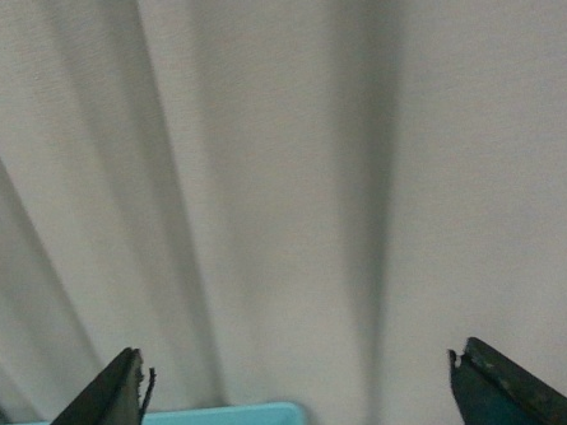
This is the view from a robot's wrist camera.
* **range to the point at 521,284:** 305 mm.
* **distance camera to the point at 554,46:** 224 mm.
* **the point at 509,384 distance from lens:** 85 mm.
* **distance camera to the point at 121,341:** 331 mm.
